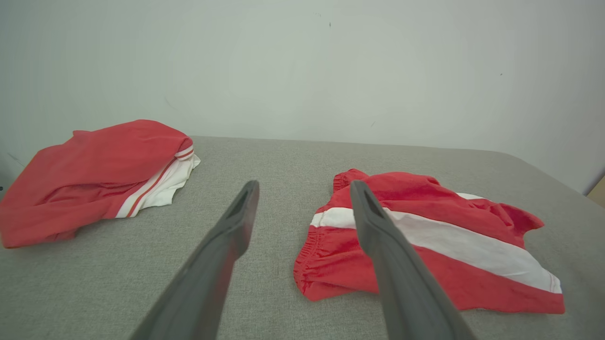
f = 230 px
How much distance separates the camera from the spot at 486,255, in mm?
234 millimeters
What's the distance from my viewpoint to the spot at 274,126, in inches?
26.0 inches
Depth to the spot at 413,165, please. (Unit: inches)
16.9 inches
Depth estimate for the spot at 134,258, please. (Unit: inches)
8.9 inches
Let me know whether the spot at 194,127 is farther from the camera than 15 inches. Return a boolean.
true
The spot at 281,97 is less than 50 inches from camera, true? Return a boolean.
true
